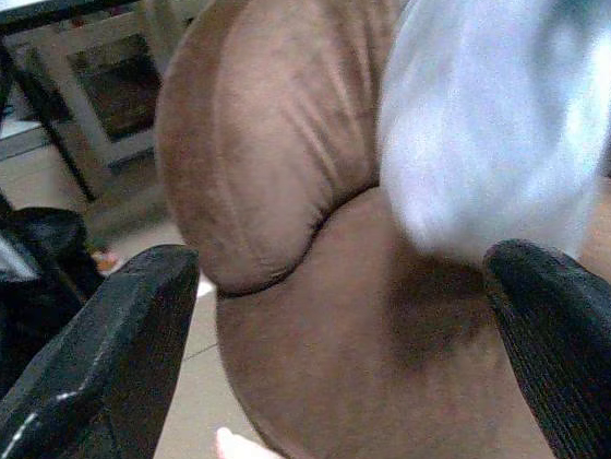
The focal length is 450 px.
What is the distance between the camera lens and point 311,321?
1.832ft

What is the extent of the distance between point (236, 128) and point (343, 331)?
272 mm

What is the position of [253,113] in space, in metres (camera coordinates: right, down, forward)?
(-0.064, -0.142, 0.542)

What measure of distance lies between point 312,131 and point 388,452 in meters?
0.405

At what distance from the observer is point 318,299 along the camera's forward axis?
58.1 cm

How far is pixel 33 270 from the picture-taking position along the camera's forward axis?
0.992m

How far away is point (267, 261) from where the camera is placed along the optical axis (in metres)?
0.579

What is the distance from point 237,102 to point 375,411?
1.249 ft

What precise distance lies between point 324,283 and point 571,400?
20.94 inches

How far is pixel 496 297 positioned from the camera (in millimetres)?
96

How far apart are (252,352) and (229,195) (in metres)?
0.202

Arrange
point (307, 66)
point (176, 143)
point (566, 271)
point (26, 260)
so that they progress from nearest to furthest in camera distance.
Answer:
point (566, 271)
point (176, 143)
point (307, 66)
point (26, 260)

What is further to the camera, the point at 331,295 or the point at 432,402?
the point at 331,295

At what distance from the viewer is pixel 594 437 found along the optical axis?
0.216ft

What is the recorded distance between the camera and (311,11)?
0.609 metres

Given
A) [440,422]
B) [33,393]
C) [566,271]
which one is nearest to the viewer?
[33,393]

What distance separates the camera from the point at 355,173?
0.702 metres

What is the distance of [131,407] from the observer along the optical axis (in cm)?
6.7

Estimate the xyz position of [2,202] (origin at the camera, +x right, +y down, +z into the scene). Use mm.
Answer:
(-551, -49, 809)

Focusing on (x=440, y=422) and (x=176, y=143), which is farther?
(x=176, y=143)

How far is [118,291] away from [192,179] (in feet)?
1.492

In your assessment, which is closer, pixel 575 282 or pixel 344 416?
pixel 575 282

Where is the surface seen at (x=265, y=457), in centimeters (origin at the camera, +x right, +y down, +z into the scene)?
(-4.3, 24.5, 48.3)
